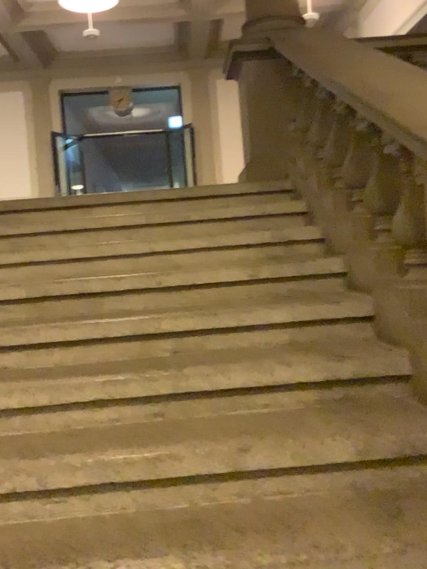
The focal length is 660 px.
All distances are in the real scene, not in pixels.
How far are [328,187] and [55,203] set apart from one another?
157 cm

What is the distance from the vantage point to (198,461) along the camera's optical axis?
5.84 feet

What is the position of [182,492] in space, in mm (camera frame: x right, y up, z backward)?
(-83, -550, -1782)

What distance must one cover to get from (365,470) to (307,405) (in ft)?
0.97

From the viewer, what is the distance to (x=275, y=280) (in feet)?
9.14

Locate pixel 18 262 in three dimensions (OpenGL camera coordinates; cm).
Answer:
(-91, 10, -304)

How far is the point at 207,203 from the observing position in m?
3.58

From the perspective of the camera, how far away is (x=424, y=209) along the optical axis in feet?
6.82

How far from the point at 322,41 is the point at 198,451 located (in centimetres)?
234

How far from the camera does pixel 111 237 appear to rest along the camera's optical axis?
10.5 feet

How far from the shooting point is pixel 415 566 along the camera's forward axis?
145 centimetres

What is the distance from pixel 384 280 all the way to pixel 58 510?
1.39 metres

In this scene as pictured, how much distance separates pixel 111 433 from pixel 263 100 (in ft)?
8.92

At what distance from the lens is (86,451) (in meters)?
1.84

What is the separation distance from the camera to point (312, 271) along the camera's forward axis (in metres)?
2.83

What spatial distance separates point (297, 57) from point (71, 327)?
1.89 meters

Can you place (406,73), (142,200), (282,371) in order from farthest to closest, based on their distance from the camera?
(142,200) → (406,73) → (282,371)

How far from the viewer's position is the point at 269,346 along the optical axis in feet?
7.69

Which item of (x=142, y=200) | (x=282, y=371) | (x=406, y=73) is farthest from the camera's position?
(x=142, y=200)

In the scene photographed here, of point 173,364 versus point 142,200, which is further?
point 142,200

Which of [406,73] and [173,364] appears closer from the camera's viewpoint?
[173,364]

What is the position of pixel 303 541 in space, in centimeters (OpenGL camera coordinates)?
(20, -58, -154)
